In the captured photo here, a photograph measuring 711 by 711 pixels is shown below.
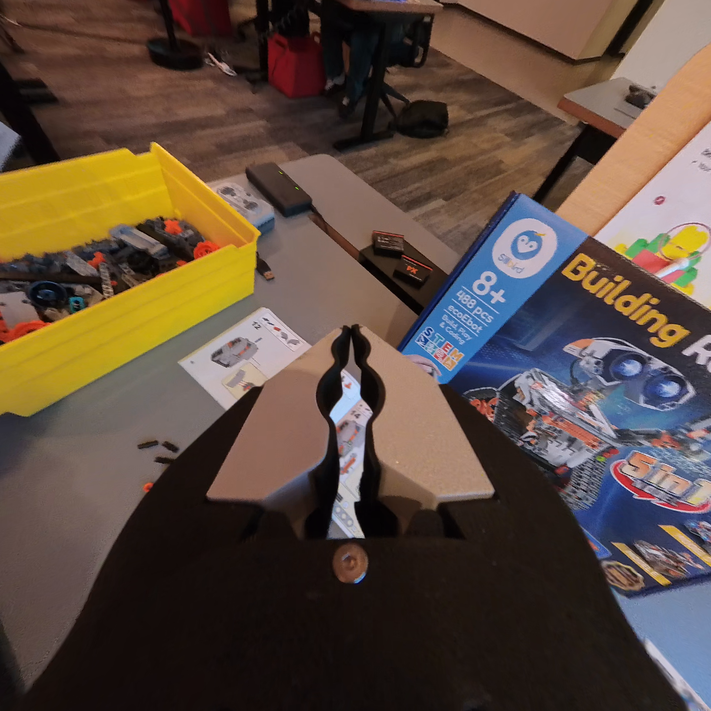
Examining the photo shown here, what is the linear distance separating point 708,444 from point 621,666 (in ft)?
0.920

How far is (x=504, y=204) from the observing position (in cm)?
24.2

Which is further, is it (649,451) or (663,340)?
(649,451)

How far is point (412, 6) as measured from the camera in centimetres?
162.7

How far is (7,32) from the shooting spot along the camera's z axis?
6.694ft

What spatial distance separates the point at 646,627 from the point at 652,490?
173 mm

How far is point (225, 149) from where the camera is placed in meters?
1.837

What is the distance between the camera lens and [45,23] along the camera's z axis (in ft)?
7.299

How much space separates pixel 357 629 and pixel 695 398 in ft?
0.973

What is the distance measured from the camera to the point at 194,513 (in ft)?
0.201

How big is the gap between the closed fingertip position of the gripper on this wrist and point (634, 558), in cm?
33.7

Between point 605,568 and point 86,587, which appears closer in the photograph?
point 86,587

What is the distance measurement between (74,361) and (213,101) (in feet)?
8.772

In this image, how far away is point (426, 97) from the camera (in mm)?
2924

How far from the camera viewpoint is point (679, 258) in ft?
0.816

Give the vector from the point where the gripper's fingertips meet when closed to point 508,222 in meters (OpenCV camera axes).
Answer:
(0.127, -0.095, 0.091)

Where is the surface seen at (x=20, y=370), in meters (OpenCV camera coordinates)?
(-0.276, 0.013, 0.246)

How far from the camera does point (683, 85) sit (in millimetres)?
222

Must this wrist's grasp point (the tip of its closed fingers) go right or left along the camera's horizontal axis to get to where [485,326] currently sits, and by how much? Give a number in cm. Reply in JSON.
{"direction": "right", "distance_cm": 12.2}

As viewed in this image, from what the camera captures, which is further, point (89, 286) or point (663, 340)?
point (89, 286)

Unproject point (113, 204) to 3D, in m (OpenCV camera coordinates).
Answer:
(-0.314, -0.196, 0.388)

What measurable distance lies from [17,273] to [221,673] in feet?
1.551

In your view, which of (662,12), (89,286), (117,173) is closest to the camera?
(89,286)

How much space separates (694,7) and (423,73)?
2207 millimetres

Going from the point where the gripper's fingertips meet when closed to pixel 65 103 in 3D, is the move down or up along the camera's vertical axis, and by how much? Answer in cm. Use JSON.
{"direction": "up", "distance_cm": 147.7}

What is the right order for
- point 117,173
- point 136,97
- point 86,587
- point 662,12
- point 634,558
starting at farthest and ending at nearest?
point 662,12 → point 136,97 → point 117,173 → point 634,558 → point 86,587

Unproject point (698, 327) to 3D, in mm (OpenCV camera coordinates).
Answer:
(233, -19, 202)
